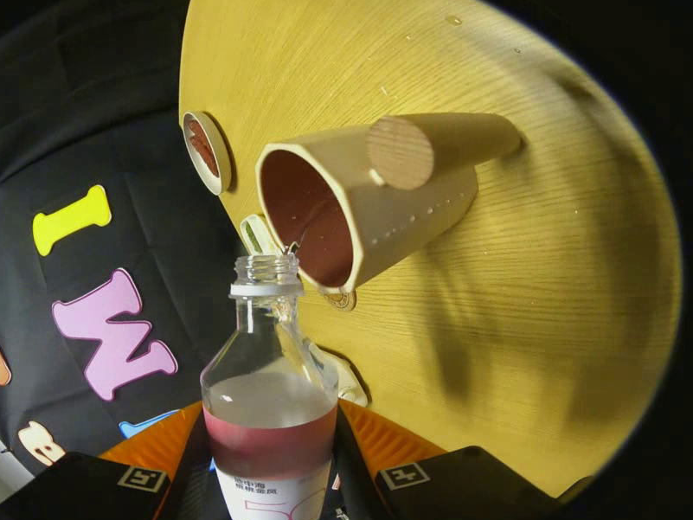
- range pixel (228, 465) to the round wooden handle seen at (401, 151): 15 centimeters.
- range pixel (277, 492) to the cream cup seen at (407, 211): 15 centimeters.
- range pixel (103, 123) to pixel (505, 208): 113 centimeters.
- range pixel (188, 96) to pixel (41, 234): 66 centimeters.
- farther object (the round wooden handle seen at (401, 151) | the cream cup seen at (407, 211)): The cream cup.
